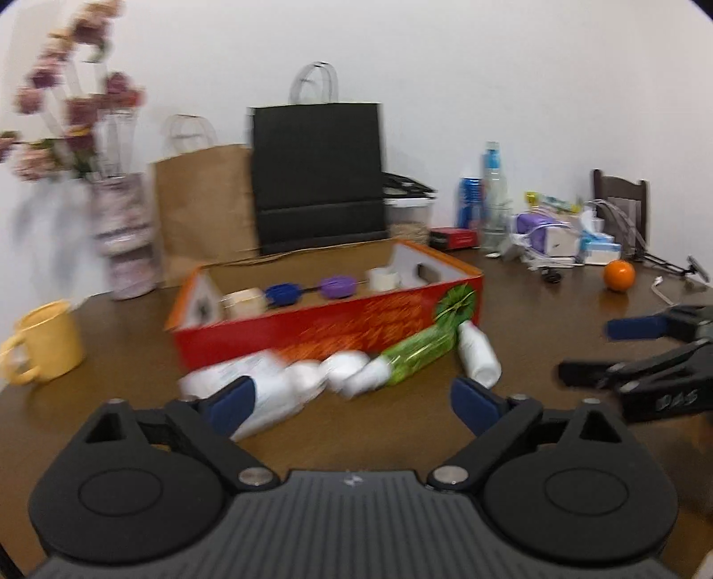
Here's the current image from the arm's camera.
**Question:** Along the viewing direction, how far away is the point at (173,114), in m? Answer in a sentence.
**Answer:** It's roughly 0.547 meters from the lens.

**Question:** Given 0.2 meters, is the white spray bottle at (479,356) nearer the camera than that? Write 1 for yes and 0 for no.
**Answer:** 0

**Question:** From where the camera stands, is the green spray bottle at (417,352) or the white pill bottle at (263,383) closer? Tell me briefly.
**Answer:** Going with the white pill bottle.

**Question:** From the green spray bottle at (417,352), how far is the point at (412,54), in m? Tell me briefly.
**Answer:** Estimated: 0.729 meters.

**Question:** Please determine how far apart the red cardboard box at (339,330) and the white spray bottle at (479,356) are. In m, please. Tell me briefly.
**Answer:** About 0.133 meters, straight-line.

